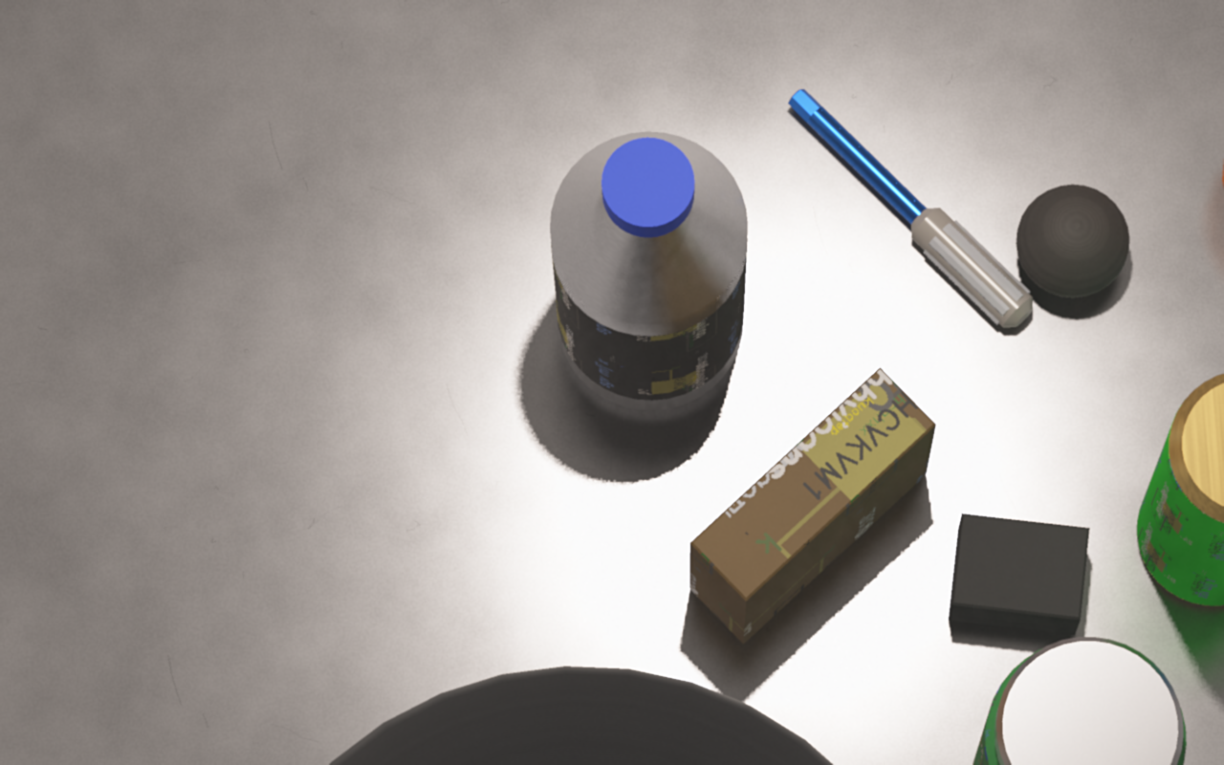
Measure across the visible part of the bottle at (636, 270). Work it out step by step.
Real size ≈ 6.4 cm
Edges: (553, 270), (746, 270)
Size in pixels = 746 − 553 = 193 px
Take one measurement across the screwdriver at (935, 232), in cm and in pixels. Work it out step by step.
Real size ≈ 11.6 cm
Edges: (794, 94), (1024, 319)
Size in pixels = √((1024 − 794)² + (319 − 94)²) = 322 px
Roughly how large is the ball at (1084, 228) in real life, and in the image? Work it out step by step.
Real size ≈ 3.9 cm
Edges: (1033, 280), (1113, 200)
Size in pixels = √((1113 − 1033)² + (280 − 200)²) = 113 px
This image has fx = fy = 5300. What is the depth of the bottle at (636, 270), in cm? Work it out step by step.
Depth = focal length × real size ÷ size in pixels = 5300 × 6.4 ÷ 193 = 175.8 cm
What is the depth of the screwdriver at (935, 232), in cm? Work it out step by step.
Depth = focal length × real size ÷ size in pixels = 5300 × 11.6 ÷ 322 = 190.9 cm
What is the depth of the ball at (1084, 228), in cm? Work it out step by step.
Depth = focal length × real size ÷ size in pixels = 5300 × 3.9 ÷ 113 = 182.9 cm
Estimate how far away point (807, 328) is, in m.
1.88
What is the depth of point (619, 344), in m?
1.78
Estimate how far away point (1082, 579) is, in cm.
182.3
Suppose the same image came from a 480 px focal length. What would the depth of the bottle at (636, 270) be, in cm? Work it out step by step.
Depth = focal length × real size ÷ size in pixels = 480 × 6.4 ÷ 193 = 15.9 cm
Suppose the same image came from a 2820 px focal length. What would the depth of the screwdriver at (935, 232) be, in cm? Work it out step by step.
Depth = focal length × real size ÷ size in pixels = 2820 × 11.6 ÷ 322 = 101.6 cm
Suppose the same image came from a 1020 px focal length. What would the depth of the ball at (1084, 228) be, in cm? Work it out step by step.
Depth = focal length × real size ÷ size in pixels = 1020 × 3.9 ÷ 113 = 35.2 cm
